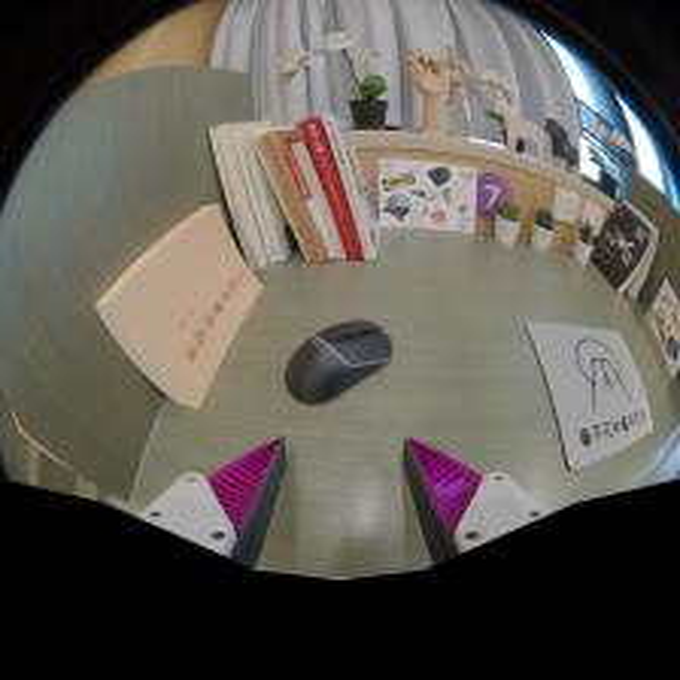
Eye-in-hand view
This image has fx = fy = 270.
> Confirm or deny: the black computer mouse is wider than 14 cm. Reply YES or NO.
NO
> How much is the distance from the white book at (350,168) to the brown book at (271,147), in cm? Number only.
11.5
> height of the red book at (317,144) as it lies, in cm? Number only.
22.0
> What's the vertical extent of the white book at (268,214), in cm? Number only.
23.6
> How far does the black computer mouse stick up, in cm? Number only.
3.8
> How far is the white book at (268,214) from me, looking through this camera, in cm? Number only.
36.7
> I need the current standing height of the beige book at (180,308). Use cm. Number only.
13.8
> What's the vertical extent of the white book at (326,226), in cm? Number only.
19.0
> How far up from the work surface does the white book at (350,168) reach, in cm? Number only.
21.8
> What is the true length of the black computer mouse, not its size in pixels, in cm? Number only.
10.6
